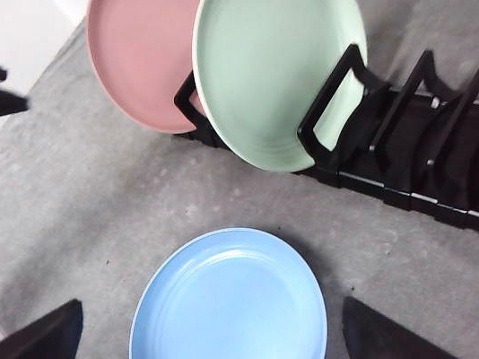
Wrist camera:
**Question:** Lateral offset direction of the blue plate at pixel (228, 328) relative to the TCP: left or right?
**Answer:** Right.

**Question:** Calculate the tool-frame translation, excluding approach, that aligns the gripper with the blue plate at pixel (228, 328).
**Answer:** Right: 1.4cm; down: 16.9cm.

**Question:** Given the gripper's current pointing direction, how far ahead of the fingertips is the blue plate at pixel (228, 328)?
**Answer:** 21.6cm.

